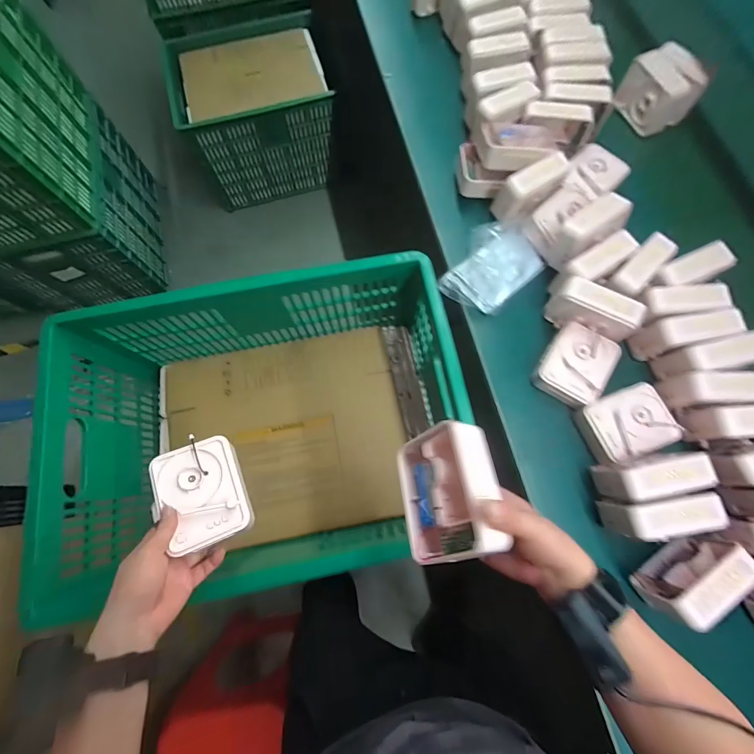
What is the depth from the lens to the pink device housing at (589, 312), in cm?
60.6
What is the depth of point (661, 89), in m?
0.706
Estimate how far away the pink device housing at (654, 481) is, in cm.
52.2
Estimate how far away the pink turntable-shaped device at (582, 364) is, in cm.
60.4
